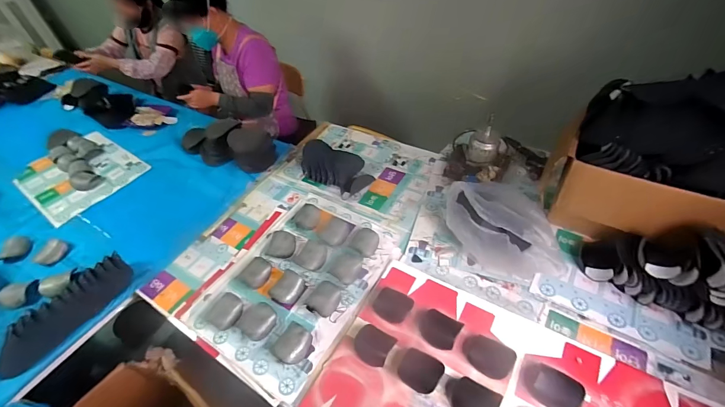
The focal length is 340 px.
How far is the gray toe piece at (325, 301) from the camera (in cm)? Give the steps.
Edges: (333, 283), (316, 313)
Actual span ≈ 9.4 cm
Span in pixels = √((333 − 316)² + (313 − 283)²) = 34 px
Distance from the camera = focal length × actual span / span in pixels = 340 × 9.4 / 34 = 94.0 cm
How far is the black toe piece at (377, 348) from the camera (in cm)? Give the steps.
Edges: (355, 336), (388, 355)
Actual span ≈ 9.2 cm
Span in pixels = √((388 − 355)² + (355 − 336)²) = 38 px
Distance from the camera = focal length × actual span / span in pixels = 340 × 9.2 / 38 = 82.3 cm
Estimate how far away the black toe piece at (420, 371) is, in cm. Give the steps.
Edges: (400, 359), (438, 382)
Actual span ≈ 10.3 cm
Span in pixels = √((438 − 400)² + (382 − 359)²) = 44 px
Distance from the camera = focal length × actual span / span in pixels = 340 × 10.3 / 44 = 79.6 cm
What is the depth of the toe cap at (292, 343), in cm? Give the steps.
Edges: (307, 329), (280, 361)
Actual span ≈ 10.4 cm
Span in pixels = √((307 − 280)² + (361 − 329)²) = 42 px
Distance from the camera = focal length × actual span / span in pixels = 340 × 10.4 / 42 = 84.2 cm
